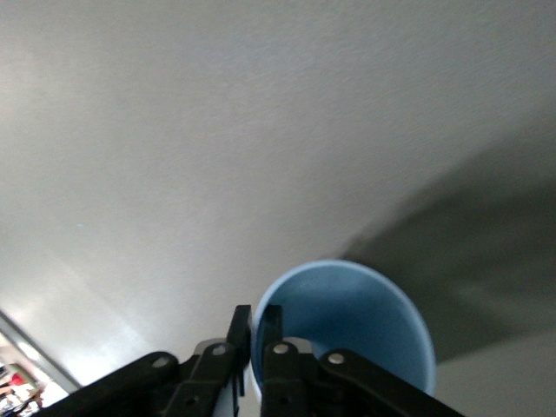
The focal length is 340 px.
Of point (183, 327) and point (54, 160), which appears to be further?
point (183, 327)

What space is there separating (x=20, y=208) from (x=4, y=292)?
56.9 centimetres

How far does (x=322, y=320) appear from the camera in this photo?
0.648 feet

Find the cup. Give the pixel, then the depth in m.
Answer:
(347,321), 0.188 m

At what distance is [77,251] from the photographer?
39.6 centimetres

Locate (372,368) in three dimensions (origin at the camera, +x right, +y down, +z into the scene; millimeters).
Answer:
(29, 50, 106)

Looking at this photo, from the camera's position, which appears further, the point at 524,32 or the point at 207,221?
the point at 207,221

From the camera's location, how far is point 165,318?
1.199 ft

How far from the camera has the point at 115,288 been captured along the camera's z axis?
1.303 ft

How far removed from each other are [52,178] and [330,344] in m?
0.299

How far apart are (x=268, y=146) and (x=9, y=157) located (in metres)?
0.334

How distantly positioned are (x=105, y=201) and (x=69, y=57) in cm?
12.0

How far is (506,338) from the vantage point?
157 millimetres

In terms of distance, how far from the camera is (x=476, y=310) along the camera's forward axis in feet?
0.517

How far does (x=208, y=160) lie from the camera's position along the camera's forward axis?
197mm

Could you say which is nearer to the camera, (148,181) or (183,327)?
(148,181)

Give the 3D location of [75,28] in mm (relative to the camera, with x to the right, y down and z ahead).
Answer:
(-120, -108, 195)

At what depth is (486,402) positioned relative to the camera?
0.611 feet
